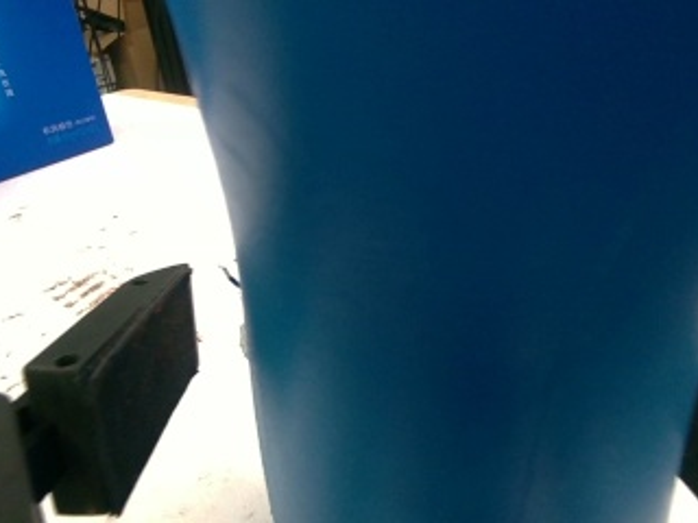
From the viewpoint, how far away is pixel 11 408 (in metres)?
0.06

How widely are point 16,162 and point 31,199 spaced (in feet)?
0.21

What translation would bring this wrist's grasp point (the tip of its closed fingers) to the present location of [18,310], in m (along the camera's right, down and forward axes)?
(-0.172, 0.018, 0.120)

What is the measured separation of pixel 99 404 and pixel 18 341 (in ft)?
0.63

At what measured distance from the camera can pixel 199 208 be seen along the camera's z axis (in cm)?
32.0

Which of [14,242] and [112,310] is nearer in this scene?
[112,310]

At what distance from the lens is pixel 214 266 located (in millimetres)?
257

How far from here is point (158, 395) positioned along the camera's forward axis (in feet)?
0.27

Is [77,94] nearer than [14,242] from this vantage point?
No

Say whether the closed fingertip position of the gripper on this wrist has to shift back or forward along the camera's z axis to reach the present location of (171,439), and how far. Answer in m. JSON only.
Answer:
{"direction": "forward", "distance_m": 0.052}

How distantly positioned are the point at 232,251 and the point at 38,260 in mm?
116

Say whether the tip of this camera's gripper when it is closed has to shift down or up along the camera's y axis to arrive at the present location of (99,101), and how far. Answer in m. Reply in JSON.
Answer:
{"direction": "up", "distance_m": 0.154}

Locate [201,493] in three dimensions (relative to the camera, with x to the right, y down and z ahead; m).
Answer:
(-0.046, 0.072, 0.147)

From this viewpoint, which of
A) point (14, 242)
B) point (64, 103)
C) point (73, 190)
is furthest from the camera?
point (64, 103)

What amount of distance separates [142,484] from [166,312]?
3.83 inches

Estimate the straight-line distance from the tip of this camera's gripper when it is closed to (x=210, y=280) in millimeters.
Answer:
156

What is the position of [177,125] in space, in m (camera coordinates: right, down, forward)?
(-0.180, -0.143, 0.493)

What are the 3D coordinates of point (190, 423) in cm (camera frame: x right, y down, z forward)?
(-5.7, 5.9, 17.0)

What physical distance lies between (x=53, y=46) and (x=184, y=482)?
1.288 ft

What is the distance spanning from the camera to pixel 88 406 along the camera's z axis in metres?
0.06

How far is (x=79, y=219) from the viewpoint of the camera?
317 millimetres

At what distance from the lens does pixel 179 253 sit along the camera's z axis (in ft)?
0.89

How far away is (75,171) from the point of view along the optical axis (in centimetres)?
39.7

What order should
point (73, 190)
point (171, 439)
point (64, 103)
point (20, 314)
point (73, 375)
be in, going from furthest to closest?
point (64, 103), point (73, 190), point (20, 314), point (171, 439), point (73, 375)

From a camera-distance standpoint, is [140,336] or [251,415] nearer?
[140,336]

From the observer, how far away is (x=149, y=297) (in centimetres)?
8.2

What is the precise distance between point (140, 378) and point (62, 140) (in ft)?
1.39
